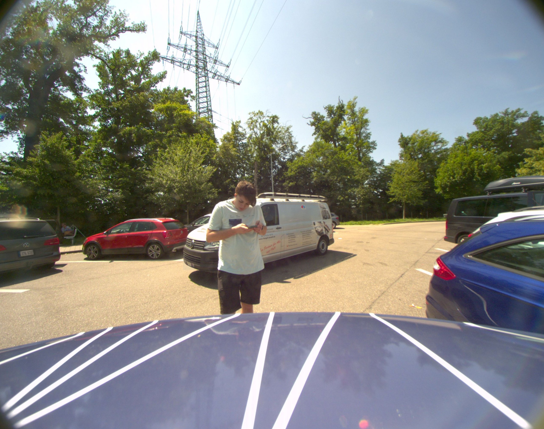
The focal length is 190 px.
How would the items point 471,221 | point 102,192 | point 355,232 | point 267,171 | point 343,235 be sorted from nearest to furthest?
point 471,221 < point 343,235 < point 355,232 < point 102,192 < point 267,171

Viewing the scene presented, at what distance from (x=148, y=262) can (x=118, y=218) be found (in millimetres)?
17889

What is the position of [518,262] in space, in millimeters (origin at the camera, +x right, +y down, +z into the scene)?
(1713, 334, 1338)

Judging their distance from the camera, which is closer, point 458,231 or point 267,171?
point 458,231

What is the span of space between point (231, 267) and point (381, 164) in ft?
145

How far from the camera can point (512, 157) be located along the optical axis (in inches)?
1751

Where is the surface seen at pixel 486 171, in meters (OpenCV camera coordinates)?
(25.26, -5.10, 22.74)

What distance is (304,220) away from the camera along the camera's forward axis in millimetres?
6169

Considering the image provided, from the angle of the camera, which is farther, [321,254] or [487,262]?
[321,254]

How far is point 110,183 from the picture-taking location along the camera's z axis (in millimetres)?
23187

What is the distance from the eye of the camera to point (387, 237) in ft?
38.2

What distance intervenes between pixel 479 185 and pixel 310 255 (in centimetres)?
2905

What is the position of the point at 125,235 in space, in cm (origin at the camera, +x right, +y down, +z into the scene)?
(-525, 75, 699)

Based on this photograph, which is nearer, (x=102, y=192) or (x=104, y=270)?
(x=104, y=270)

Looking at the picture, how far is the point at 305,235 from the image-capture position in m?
5.98

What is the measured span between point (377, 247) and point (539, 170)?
615 inches

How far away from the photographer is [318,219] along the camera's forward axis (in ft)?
21.9

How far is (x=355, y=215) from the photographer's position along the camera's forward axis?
33.3m

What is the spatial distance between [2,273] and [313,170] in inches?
1161

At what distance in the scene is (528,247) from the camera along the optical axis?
1.38m

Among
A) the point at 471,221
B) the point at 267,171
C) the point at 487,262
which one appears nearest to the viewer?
the point at 487,262

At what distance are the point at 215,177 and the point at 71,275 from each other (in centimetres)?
1949

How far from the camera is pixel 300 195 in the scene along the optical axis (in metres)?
26.4
